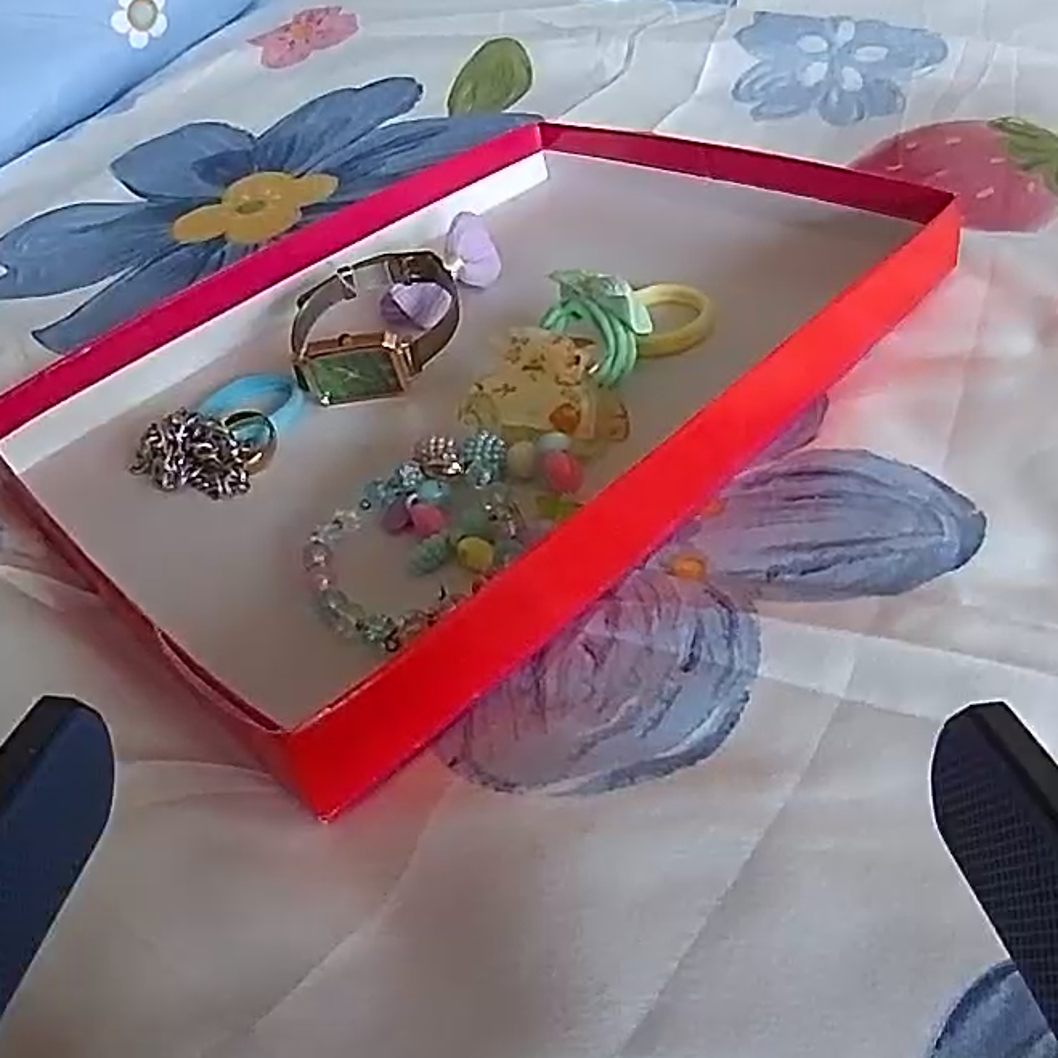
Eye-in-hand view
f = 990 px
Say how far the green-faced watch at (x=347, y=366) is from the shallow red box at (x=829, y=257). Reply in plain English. It comes to 178 millimetres.
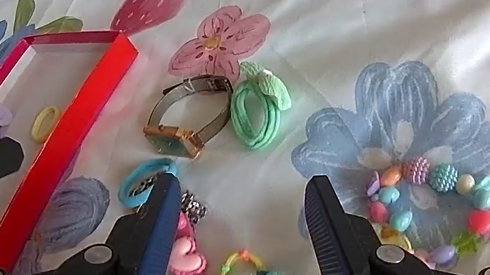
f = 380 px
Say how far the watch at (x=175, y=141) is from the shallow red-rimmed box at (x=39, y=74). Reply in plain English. It comes to 256 millimetres.
